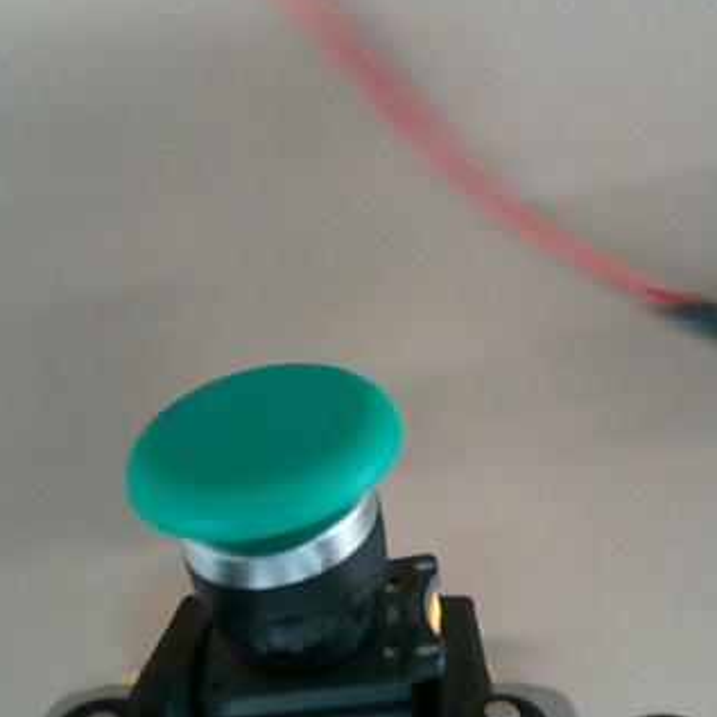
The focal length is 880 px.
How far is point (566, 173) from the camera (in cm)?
22.9
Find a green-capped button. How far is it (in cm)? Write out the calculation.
Position in the image: (268, 451)
Edges: (130, 492), (395, 416)
Span in pixels = sqrt((395 - 130)**2 + (492 - 416)**2) = 276 px
Physical span ~ 3.7 cm
Depth = focal length * physical span / span in pixels = 880 * 3.7 / 276 = 11.8 cm
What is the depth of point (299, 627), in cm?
11.9
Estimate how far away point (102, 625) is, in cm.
29.2
